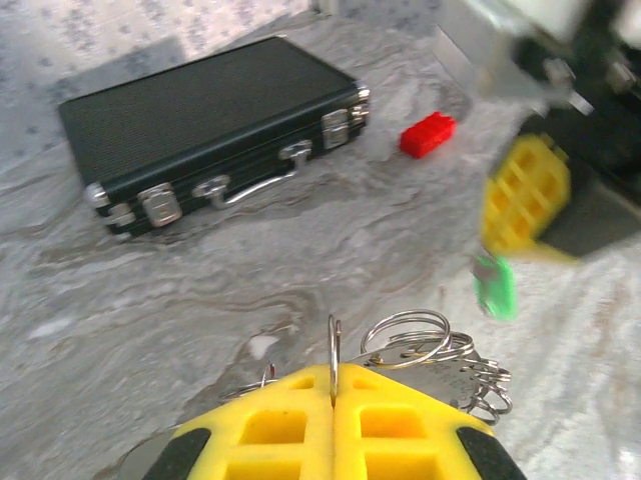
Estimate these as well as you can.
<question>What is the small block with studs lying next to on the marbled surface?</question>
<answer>It is lying next to a case with metal latches.</answer>
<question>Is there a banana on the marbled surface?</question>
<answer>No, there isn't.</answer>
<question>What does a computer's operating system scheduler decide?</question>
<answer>It decides which process or thread runs on the processor and when.</answer>
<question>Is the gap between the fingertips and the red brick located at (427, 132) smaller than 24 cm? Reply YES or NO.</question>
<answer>NO</answer>
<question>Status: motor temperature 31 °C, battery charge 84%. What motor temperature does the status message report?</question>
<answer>31 °C</answer>
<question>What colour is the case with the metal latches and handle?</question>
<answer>Black</answer>
